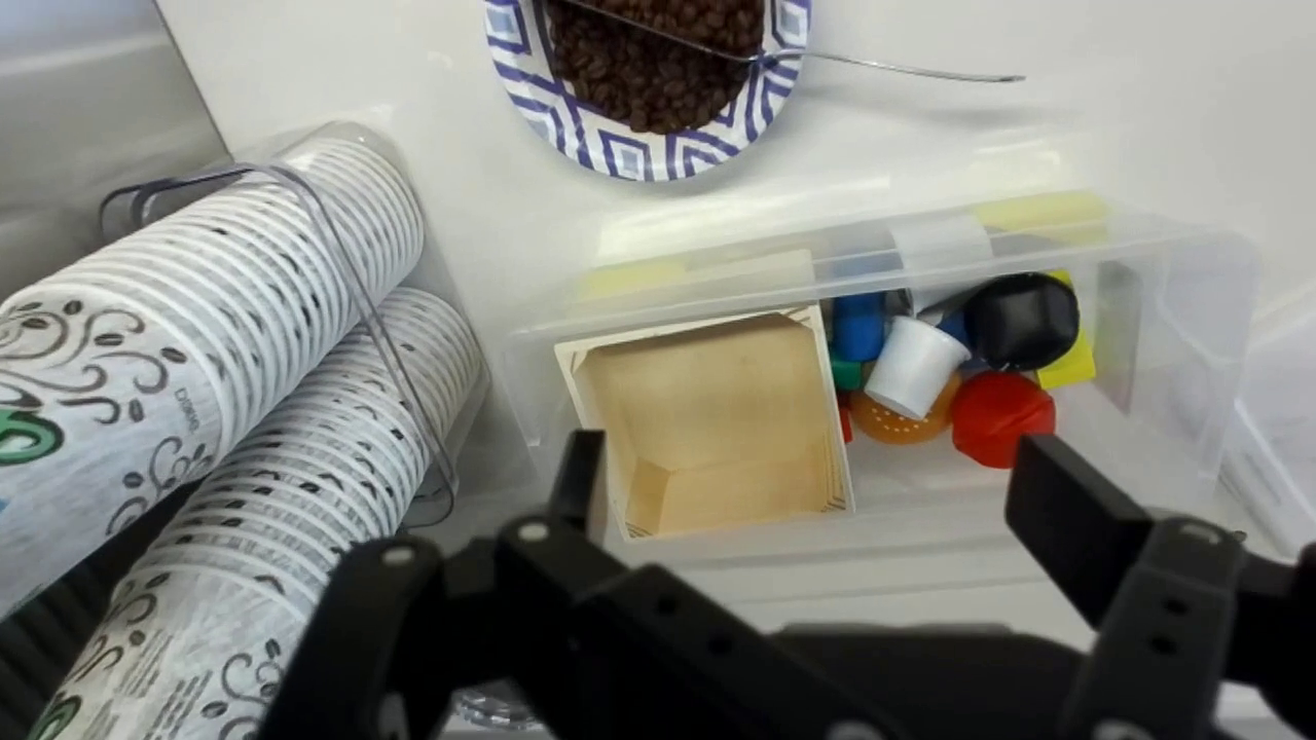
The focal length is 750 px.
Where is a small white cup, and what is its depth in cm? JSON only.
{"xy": [925, 353], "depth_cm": 41.3}
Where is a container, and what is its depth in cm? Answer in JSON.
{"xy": [1163, 273], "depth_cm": 36.5}
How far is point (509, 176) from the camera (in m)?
0.426
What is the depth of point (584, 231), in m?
0.441
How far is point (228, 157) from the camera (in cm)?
43.5
